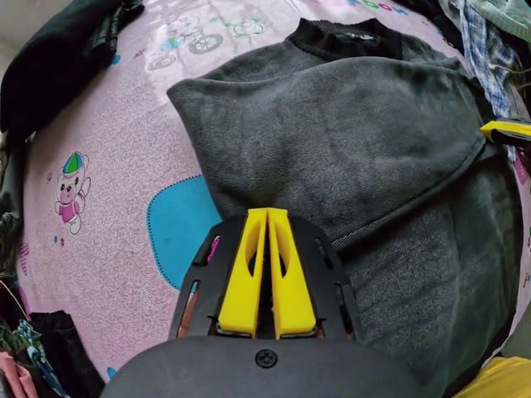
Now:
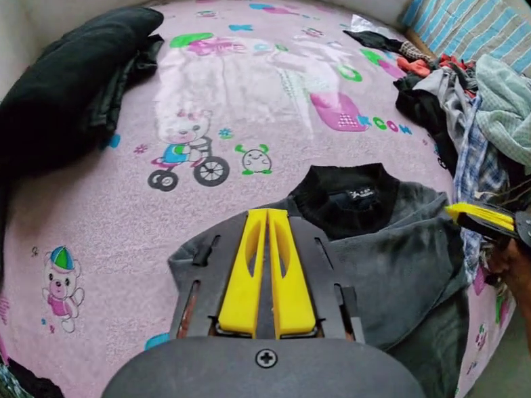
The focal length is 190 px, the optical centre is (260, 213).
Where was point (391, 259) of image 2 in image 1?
[414, 88]
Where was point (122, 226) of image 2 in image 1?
[126, 107]
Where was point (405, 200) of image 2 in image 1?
[413, 50]
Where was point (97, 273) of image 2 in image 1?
[102, 156]
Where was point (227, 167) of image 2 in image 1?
[221, 37]
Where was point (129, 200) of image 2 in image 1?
[132, 86]
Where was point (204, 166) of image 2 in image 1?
[199, 42]
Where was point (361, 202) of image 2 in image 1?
[363, 41]
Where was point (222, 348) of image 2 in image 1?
on the gripper
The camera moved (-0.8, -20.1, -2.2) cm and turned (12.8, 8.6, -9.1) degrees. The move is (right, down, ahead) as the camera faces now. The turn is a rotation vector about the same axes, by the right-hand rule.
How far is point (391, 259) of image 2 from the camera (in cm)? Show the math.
Same point in image 1: (414, 88)
Lens distortion: too large to triangulate
Depth ≈ 30.8 cm
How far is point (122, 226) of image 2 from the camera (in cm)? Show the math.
Same point in image 1: (126, 107)
Lens distortion: too large to triangulate
Depth ≈ 29.6 cm
